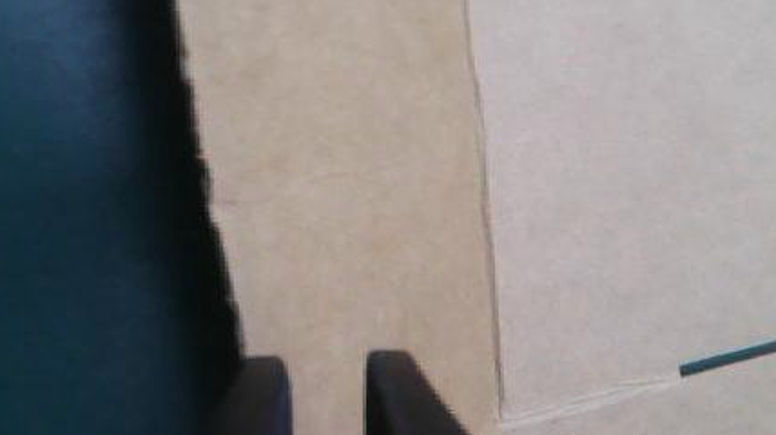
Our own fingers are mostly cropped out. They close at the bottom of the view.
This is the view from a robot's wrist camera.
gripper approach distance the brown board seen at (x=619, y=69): 0.14 meters
